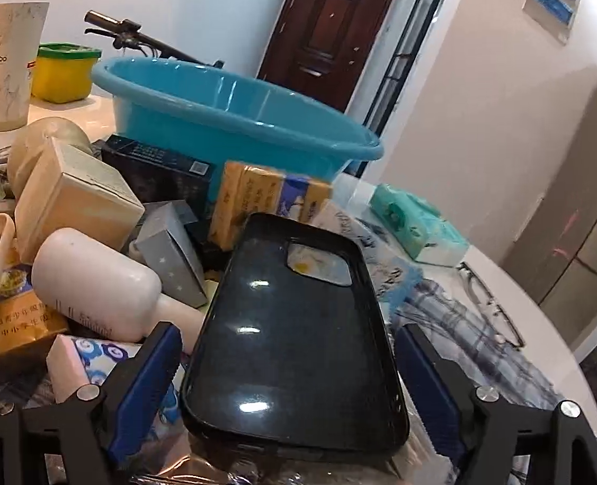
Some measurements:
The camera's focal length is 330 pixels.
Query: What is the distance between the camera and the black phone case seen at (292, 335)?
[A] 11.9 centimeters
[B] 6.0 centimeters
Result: A
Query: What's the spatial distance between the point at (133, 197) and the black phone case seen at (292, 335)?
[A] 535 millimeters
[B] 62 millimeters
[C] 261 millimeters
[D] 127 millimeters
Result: D
